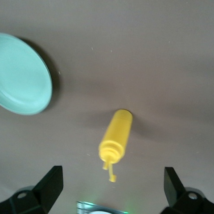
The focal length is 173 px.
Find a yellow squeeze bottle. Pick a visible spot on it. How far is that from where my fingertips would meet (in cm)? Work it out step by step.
Where the fingertips would meet: at (115, 170), depth: about 16.4 cm
Yellow squeeze bottle: at (116, 137), depth: about 33.2 cm
Ahead = object depth - fingertip depth = 33.2 - 16.4 = 16.8 cm
Right of the fingertips: about -1.0 cm
Down from the fingertips: about -0.2 cm
Straight-line distance = sqrt(ahead^2 + right^2 + down^2) = sqrt(16.8^2 + (-1.0)^2 + (-0.2)^2) = 16.8 cm
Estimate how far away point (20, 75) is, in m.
0.432
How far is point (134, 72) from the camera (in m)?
0.387
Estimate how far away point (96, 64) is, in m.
0.393
